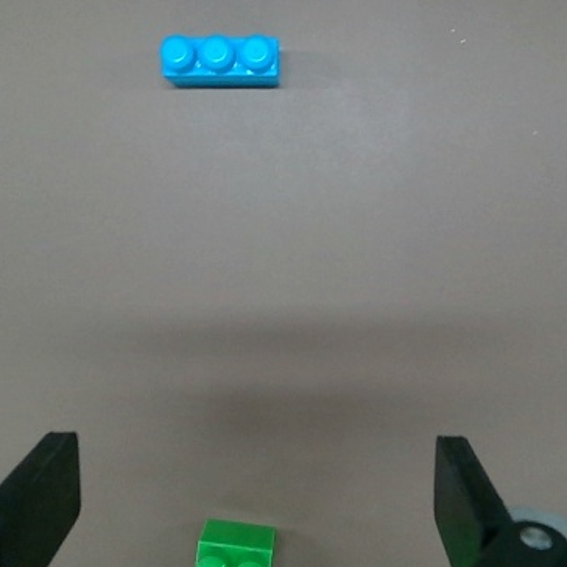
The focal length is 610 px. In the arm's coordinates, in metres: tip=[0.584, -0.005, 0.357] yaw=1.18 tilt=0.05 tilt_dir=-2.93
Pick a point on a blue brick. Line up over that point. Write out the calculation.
Blue brick: pixel (215, 61)
Spot straight below the gripper: (298, 270)
Offset right in the image ~ -0.061 m
Offset up in the image ~ 0.174 m
Image right, in the arm's axes = (cos(yaw), sin(yaw)) = (cos(1.18), sin(1.18)) = (0.381, 0.925)
Image up, in the arm's axes = (-sin(yaw), cos(yaw)) = (-0.925, 0.381)
Move = offset right * image right + offset up * image up = -0.061 * (0.381, 0.925) + 0.174 * (-0.925, 0.381) = (-0.184, 0.010) m
New position = tip + move = (0.584, -0.005) + (-0.184, 0.010) = (0.400, 0.005) m
Length of the move = sqrt((-0.184)**2 + 0.010**2) = 0.184 m
Lined up already (within 0.02 m)? 0.184 >= 0.02, so no
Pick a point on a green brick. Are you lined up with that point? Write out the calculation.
Green brick: pixel (235, 549)
Spot straight below the gripper: (298, 270)
Offset right in the image ~ -0.055 m
Offset up in the image ~ -0.228 m
Image right, in the arm's axes = (cos(yaw), sin(yaw)) = (cos(1.18), sin(1.18)) = (0.381, 0.925)
Image up, in the arm's axes = (-sin(yaw), cos(yaw)) = (-0.925, 0.381)
Move = offset right * image right + offset up * image up = -0.055 * (0.381, 0.925) + (-0.228) * (-0.925, 0.381) = (0.190, -0.138) m
New position = tip + move = (0.584, -0.005) + (0.190, -0.138) = (0.774, -0.143) m
Length of the move = sqrt(0.190**2 + (-0.138)**2) = 0.235 m
Lined up (within 0.02 m)? 0.235 >= 0.02, so no
